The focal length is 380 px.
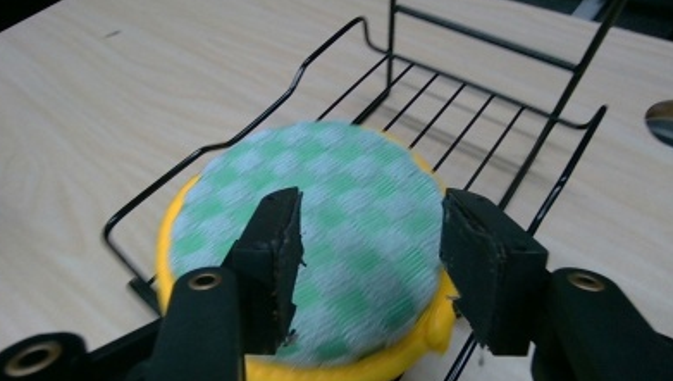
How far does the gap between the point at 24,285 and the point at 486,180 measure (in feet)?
0.89

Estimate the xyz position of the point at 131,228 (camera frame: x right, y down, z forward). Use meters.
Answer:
(-0.123, 0.023, 0.224)

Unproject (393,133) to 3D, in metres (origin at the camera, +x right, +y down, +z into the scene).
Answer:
(0.038, -0.038, 0.249)

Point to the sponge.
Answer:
(353, 202)

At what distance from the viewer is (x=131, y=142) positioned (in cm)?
26.6

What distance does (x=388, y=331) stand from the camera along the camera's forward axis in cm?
13.4

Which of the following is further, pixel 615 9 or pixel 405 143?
pixel 405 143

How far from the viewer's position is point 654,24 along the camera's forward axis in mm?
1293

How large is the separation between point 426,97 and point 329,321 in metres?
0.19

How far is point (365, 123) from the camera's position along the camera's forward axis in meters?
0.26

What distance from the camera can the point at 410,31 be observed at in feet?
1.02

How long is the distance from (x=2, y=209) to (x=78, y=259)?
3.10 inches

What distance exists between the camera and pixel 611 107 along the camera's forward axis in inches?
9.63

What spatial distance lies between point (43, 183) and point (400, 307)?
0.835ft

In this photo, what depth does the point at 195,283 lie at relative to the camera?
0.07m

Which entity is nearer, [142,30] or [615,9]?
[615,9]

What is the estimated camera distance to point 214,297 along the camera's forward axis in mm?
62

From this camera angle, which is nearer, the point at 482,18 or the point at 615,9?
the point at 615,9
